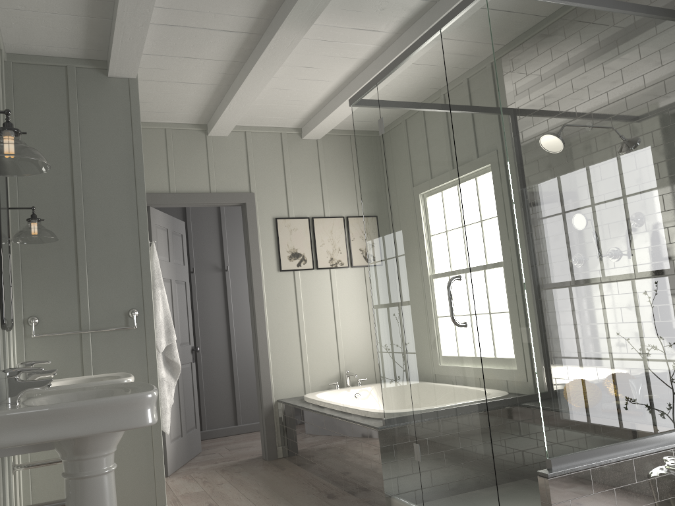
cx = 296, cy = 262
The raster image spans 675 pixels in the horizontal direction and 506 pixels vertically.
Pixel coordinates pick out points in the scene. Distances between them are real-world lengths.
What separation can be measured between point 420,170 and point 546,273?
0.83m

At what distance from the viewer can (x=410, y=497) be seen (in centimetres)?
304

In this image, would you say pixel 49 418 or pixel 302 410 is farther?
pixel 302 410

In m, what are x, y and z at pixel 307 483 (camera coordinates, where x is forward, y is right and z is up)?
(3.91, 0.07, -1.49)

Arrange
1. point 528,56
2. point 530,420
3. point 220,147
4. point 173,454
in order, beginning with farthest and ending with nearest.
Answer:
point 220,147 > point 173,454 > point 528,56 > point 530,420

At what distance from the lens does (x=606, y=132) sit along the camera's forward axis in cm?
247

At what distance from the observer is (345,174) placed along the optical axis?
528cm

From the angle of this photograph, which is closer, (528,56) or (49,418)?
(49,418)

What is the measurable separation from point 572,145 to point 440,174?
0.56 m

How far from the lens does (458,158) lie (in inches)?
99.9

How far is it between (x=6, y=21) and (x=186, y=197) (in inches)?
75.4

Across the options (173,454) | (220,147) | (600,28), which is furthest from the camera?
(220,147)

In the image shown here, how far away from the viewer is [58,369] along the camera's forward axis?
10.8ft

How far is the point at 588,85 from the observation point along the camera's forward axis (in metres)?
2.47

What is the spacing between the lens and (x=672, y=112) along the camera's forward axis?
2636mm

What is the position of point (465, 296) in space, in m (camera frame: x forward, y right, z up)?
(2.54, 0.73, -0.15)

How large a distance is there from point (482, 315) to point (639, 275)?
2.19ft

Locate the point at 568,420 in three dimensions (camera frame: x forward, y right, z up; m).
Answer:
(2.20, 1.02, -0.60)

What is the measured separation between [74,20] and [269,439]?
129 inches

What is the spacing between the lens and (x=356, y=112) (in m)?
3.38

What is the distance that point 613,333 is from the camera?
233 centimetres

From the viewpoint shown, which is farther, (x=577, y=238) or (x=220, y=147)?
(x=220, y=147)

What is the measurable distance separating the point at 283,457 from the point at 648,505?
2940 millimetres
